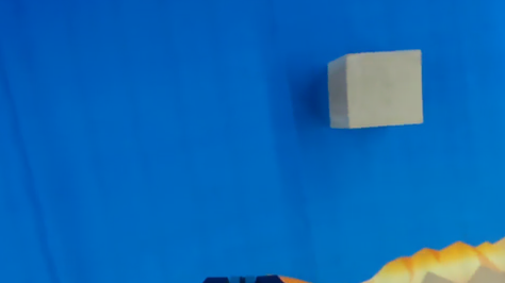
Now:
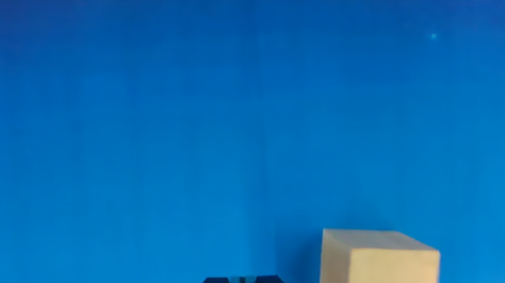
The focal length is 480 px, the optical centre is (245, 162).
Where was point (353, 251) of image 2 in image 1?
[348, 57]
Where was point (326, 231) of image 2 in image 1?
[330, 64]
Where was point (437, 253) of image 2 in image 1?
[419, 51]
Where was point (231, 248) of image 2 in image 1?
[253, 85]
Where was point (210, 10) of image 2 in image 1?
out of view
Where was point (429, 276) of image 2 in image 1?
[414, 71]
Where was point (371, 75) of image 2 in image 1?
out of view
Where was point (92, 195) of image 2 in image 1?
[136, 50]
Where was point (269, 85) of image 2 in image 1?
out of view
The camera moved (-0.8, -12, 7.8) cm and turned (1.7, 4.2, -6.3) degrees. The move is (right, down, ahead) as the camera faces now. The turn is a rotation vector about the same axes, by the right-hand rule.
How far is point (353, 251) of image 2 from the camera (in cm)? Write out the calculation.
Same point in image 1: (348, 57)
Lens distortion: small
Corrected for the turn = (348, 57) rotated by (-1.7, -4.2, 6.3) degrees = (321, 83)
Disparity in y = 83 − 251 = -168 px
Pixels from centre = 83 − 162 = -79 px
Depth = (focal length × move down − pixels from centre × move ahead) / disparity = (480 × (-12) − (-79) × 7.8) / (-168) = (-5760 − (-616.2)) / (-168) = -5143.8 / (-168) = 30.6 cm
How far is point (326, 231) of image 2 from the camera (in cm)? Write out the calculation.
Same point in image 1: (330, 64)
Lens distortion: small
Corrected for the turn = (330, 64) rotated by (-1.7, -4.2, 6.3) degrees = (303, 88)
Disparity in y = 88 − 231 = -143 px
Pixels from centre = 88 − 162 = -74 px
Depth = (focal length × move down − pixels from centre × move ahead) / disparity = (480 × (-12) − (-74) × 7.8) / (-143) = (-5760 − (-577.2)) / (-143) = -5182.8 / (-143) = 36.2 cm
